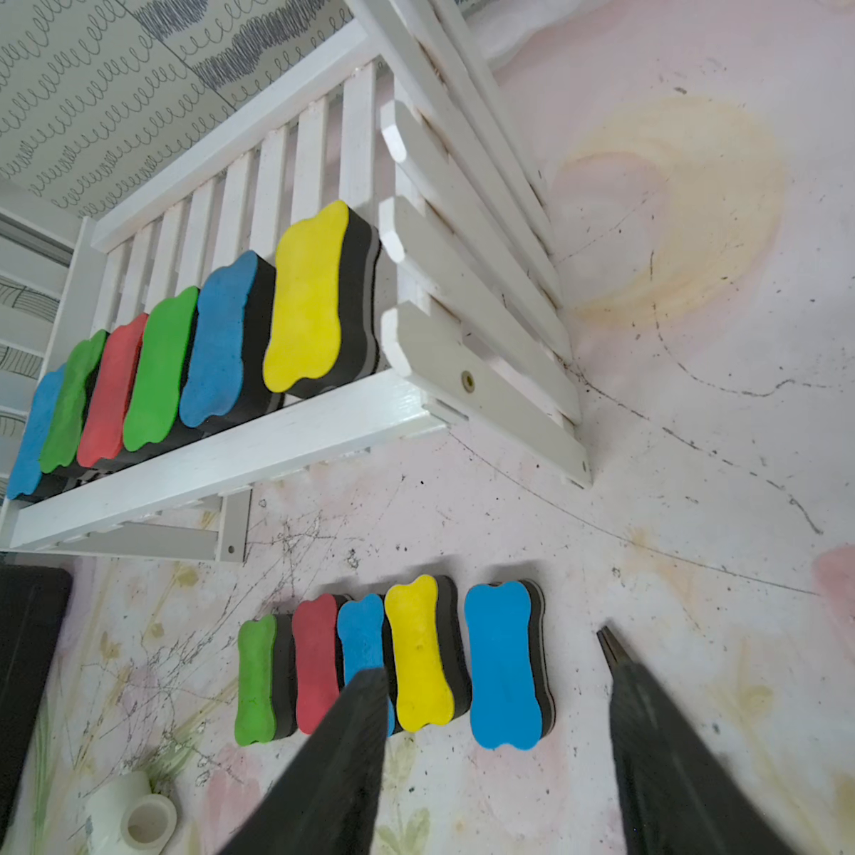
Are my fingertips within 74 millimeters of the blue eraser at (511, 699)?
No

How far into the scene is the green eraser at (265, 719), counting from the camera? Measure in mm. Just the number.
299

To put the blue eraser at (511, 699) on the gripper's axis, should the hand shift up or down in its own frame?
down

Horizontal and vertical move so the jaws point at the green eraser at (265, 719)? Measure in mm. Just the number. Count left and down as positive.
[144, 203]

